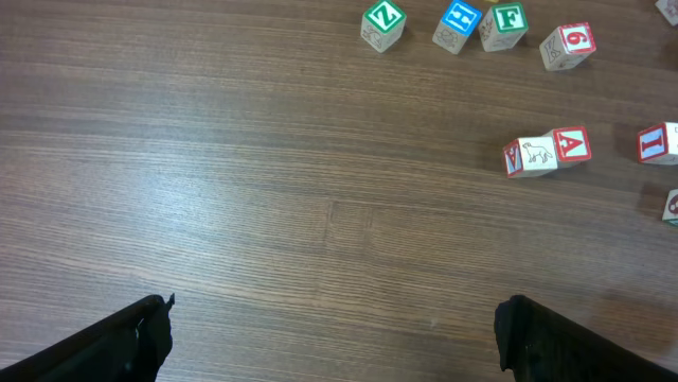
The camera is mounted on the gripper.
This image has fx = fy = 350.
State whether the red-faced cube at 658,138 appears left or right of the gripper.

Right.

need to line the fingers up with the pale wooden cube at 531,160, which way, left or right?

Right.

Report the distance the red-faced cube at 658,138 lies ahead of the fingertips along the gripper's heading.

Approximately 22.0cm.

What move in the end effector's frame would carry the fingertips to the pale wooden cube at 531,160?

Right: 16.1cm / down: 3.1cm / forward: 20.1cm.

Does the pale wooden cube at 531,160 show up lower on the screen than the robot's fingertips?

No.

